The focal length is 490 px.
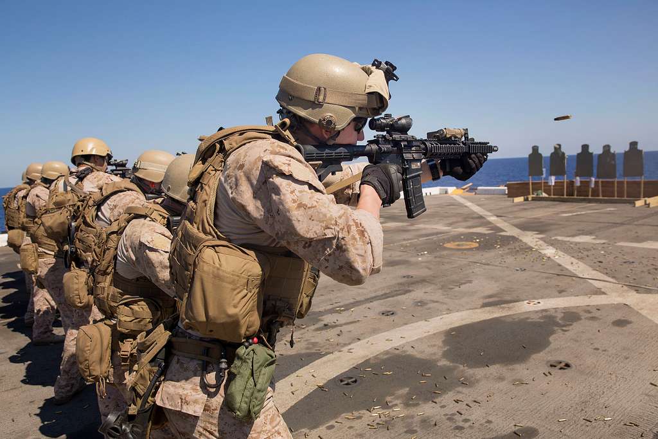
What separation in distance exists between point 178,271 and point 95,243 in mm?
2327

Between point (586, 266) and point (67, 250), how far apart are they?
7.52m

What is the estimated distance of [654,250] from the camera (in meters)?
8.73

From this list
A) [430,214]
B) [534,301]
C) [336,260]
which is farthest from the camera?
[430,214]

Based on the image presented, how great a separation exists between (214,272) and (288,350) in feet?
12.0

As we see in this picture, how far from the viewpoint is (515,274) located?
7766 millimetres

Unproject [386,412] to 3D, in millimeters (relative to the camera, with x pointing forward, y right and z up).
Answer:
(3852, 455, -1525)

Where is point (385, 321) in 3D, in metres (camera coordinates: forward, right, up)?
(5.93, 0.68, -1.24)

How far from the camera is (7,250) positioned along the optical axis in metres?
14.0

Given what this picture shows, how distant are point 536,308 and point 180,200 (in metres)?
4.51

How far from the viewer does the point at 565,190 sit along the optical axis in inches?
747

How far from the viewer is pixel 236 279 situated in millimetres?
1879

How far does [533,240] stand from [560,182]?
11.1m

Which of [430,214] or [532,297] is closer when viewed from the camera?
[532,297]

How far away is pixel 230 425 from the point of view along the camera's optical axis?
2.02 m

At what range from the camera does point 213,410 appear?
2.04 meters

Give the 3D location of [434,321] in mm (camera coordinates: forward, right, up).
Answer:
(5836, 1259, -1217)

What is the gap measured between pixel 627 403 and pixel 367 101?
10.1ft

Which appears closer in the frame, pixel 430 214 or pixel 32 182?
pixel 32 182

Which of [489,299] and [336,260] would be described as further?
[489,299]

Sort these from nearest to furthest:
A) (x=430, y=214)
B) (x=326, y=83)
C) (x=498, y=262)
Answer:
(x=326, y=83)
(x=498, y=262)
(x=430, y=214)

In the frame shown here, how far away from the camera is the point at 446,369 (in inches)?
177

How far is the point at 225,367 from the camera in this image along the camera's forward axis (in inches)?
81.7
